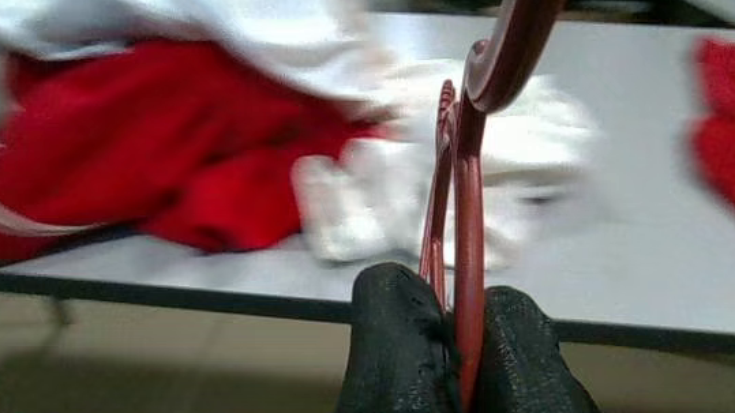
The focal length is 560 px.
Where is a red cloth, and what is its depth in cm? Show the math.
Location: (167, 136)
Opposite edges: (163, 236), (195, 42)
Size in the image = √((195 − 163)² + (236 − 42)²) = 197 px
Real size ≈ 11.9 cm
Distance = focal length × real size ÷ size in the image = 560 × 11.9 ÷ 197 = 33.8 cm
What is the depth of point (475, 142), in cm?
8.6
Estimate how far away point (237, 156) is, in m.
0.35
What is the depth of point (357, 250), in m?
0.32
